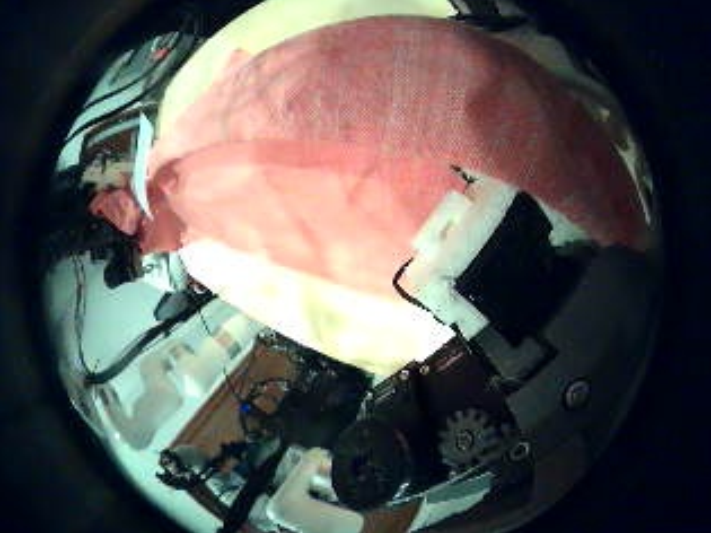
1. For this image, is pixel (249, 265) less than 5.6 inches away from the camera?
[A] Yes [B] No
B
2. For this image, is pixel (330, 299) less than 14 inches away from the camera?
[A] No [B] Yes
B
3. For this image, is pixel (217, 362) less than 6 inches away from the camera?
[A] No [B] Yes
A
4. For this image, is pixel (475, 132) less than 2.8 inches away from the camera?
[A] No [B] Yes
A
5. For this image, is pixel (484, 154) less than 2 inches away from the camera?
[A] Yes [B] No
B
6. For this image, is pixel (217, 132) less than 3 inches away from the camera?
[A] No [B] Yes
A
